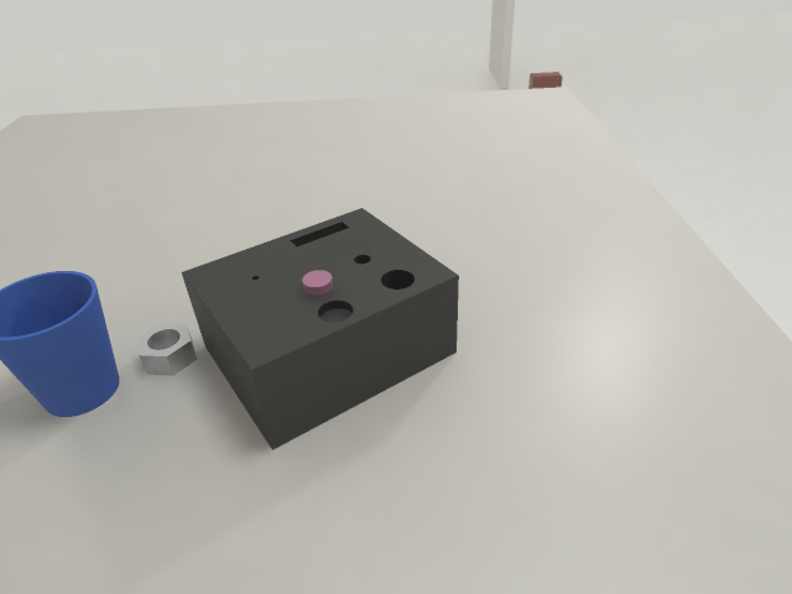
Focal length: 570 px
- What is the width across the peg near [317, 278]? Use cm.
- 2.1 cm.
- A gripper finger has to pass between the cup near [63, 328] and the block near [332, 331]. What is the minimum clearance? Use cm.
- 5.7 cm.
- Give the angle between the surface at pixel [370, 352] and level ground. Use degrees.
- 90 degrees.
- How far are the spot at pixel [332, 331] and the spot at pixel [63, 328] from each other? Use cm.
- 17.4 cm.
